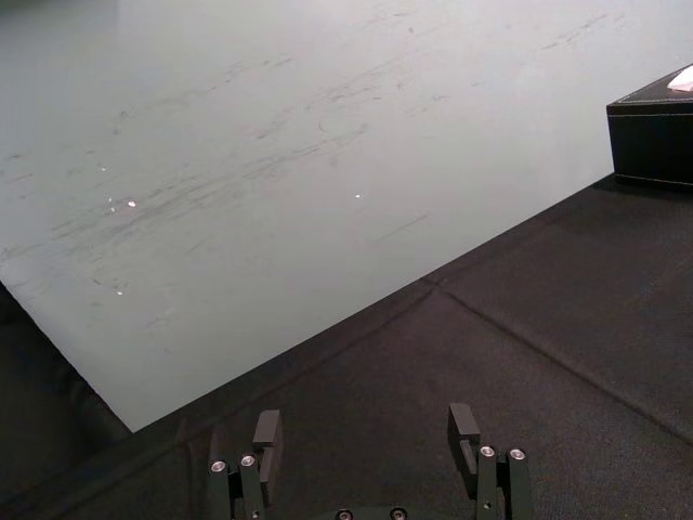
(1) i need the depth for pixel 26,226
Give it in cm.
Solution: 59.2 centimetres, roughly.
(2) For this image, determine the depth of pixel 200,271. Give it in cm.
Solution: Maybe 67.4 centimetres.
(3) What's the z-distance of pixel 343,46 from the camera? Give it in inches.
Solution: 25.3 inches from the camera.
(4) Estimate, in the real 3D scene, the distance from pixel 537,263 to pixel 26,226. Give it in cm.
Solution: Around 67.6 centimetres, point to point.
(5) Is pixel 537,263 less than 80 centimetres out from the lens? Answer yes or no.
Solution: yes
